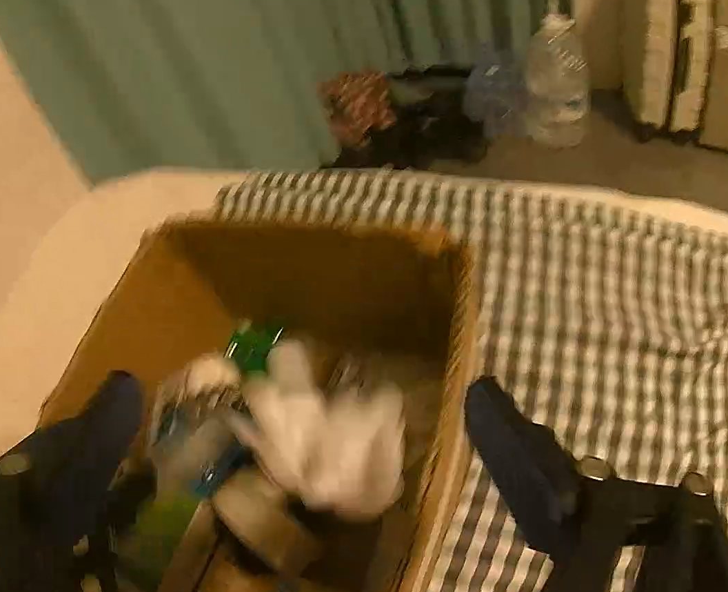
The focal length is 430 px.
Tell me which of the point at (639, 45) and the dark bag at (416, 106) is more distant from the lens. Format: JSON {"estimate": "dark bag at (416, 106)"}
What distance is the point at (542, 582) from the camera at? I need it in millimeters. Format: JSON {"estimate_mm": 207}
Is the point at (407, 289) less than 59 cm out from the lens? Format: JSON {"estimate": true}
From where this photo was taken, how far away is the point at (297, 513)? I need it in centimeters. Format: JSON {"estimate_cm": 23.7}
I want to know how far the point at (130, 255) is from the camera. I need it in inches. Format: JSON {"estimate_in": 19.5}
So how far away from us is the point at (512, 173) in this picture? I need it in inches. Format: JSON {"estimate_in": 48.5}
